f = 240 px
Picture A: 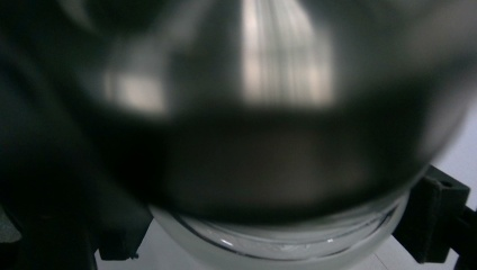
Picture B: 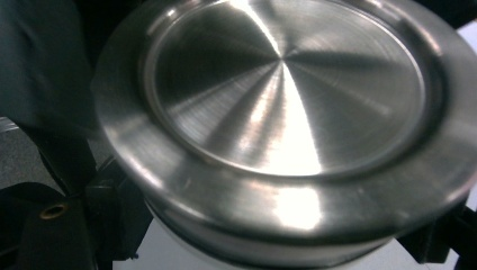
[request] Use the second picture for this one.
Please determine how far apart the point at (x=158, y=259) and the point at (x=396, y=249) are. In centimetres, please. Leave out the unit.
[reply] 17
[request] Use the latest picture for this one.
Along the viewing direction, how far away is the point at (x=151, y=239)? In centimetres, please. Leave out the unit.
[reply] 18
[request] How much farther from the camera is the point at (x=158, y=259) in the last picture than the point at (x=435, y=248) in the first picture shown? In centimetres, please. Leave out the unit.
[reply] 10
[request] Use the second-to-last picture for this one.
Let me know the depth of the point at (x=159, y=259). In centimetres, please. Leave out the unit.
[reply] 19
